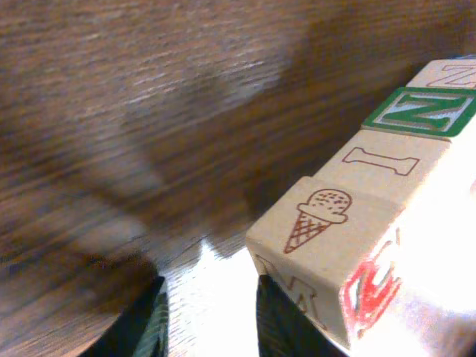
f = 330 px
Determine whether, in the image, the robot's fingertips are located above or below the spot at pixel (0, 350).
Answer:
above
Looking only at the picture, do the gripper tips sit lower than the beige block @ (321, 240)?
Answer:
yes
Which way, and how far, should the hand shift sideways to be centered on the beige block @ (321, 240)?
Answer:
right by 28 millimetres
